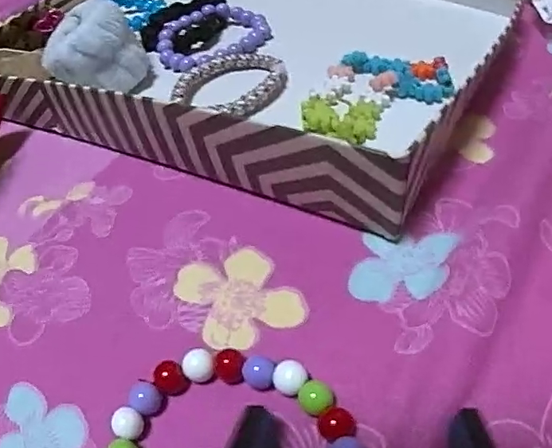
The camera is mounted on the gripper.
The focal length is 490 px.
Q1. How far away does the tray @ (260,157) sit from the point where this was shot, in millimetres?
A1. Roughly 168 millimetres from the viewpoint.

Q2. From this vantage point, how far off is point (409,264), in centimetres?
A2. Estimated at 15.7 centimetres.

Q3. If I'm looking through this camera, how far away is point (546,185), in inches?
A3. 6.5 inches or so.

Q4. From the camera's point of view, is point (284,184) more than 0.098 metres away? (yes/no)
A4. yes

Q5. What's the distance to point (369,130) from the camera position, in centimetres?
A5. Somewhere near 20.0 centimetres.

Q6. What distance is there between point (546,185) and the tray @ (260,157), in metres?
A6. approx 0.108 metres

